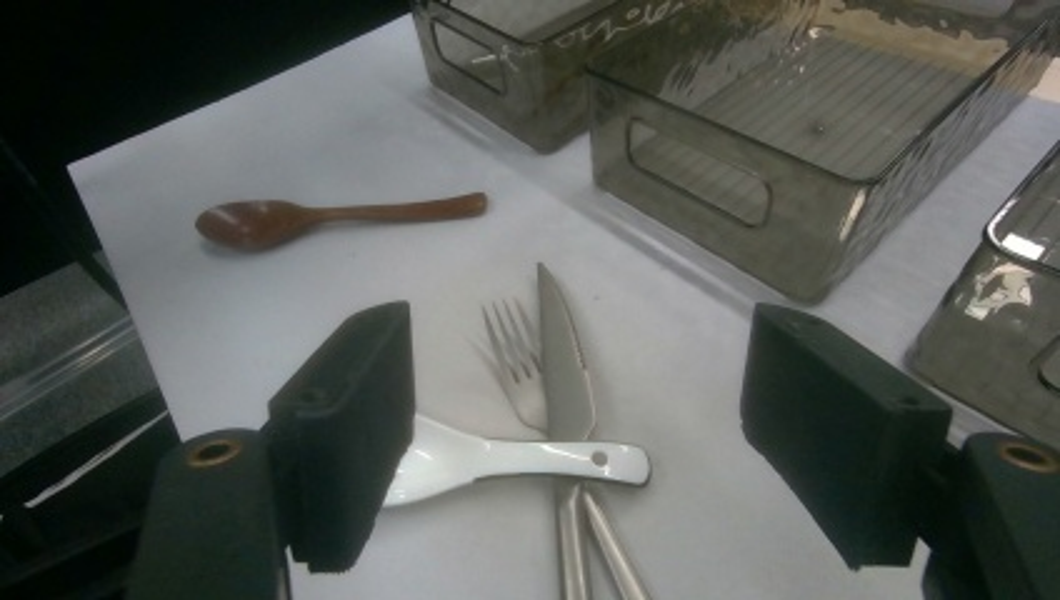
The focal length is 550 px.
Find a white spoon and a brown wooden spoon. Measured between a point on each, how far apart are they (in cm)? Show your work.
White spoon: at (501, 458), depth ≈ 21.6 cm
Brown wooden spoon: at (326, 218), depth ≈ 34.2 cm
Offset across the image ≈ 16.4 cm
Depth offset = 34.2 - 21.6 = 12.6 cm
Total distance = √(offset across the image² + depth offset²) = √(16.4² + 12.6²) = 20.7 cm
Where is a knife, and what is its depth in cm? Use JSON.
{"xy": [566, 368], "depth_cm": 24.3}
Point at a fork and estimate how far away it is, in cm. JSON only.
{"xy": [521, 363], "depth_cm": 26.2}
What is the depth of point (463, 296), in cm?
29.5
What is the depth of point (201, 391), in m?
0.28
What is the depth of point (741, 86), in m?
0.38
